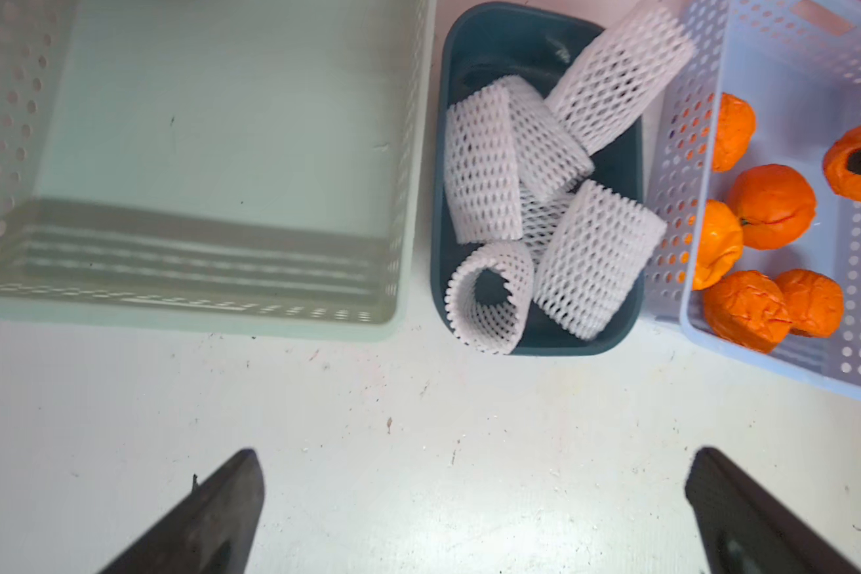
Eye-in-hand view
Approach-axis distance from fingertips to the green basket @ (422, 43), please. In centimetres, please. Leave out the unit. 25.5
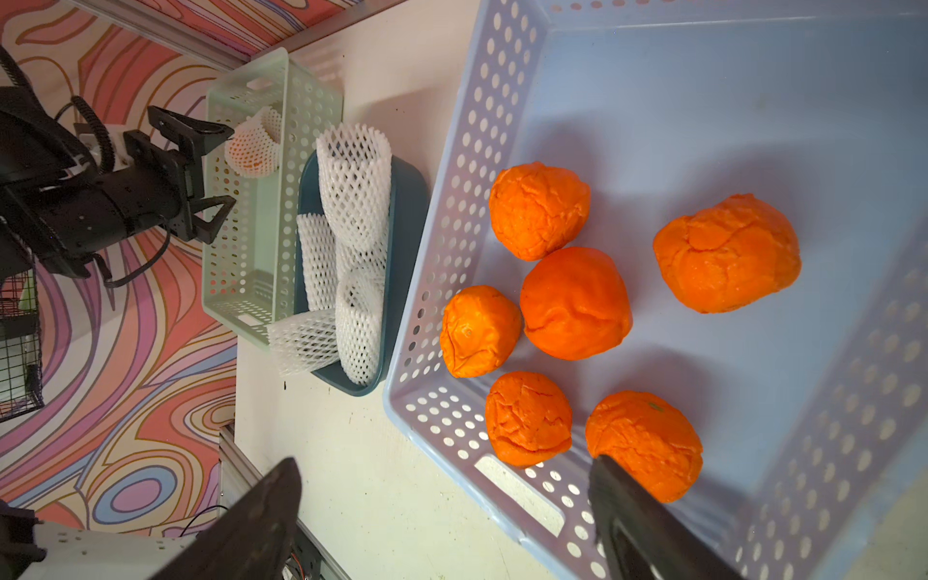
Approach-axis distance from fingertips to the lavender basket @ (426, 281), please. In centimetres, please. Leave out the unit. 18.1
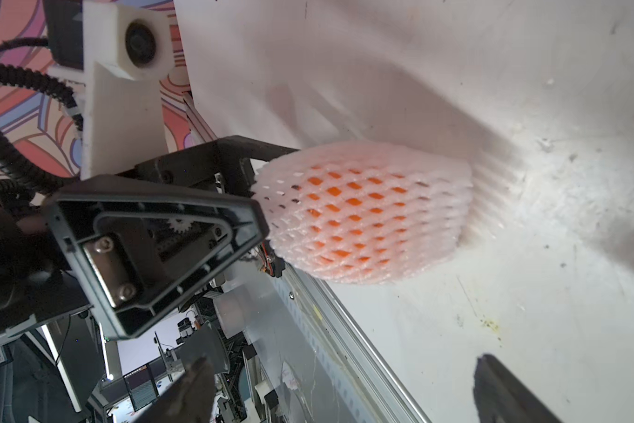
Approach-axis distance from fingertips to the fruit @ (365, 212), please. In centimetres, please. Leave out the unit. 5.3
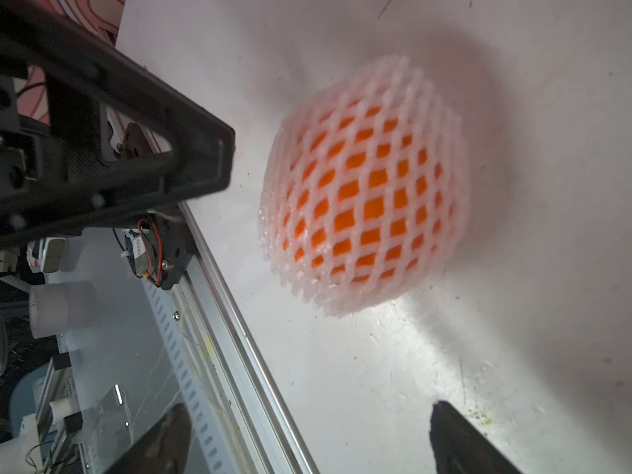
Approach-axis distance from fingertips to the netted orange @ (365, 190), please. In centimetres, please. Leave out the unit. 3.2
